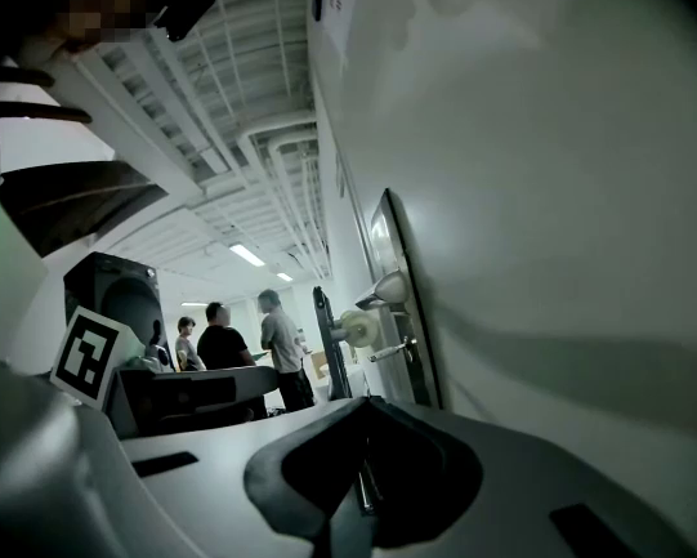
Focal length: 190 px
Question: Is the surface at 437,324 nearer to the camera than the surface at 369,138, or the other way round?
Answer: surface at 437,324

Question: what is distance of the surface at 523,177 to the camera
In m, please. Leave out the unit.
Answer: 0.068

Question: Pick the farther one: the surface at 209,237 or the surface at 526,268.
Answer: surface at 209,237

